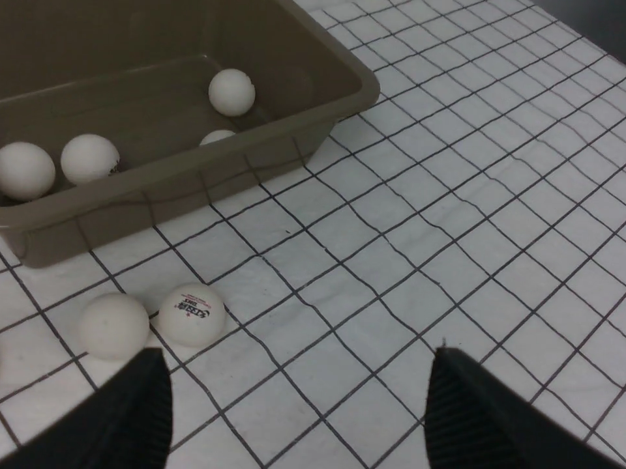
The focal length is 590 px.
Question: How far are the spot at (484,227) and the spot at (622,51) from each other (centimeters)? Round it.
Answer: The distance is about 94 centimeters.

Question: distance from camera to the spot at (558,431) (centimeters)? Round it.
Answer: 9 centimeters from the camera.

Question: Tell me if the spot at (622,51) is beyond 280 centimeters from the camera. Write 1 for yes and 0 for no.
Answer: 0

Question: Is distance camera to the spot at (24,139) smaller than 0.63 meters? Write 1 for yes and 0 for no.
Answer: 1

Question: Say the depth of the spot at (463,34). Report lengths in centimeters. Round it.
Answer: It's roughly 76 centimeters from the lens.

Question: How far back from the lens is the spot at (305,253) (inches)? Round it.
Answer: Approximately 18 inches.

